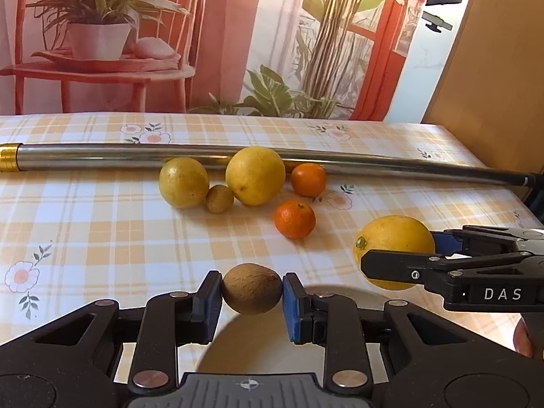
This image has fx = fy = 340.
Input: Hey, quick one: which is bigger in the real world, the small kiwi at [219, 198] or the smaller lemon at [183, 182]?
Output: smaller lemon
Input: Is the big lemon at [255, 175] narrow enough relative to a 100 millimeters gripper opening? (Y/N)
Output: Y
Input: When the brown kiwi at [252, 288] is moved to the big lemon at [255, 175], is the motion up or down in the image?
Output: up
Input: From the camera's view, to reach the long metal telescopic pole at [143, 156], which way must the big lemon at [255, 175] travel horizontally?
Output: left
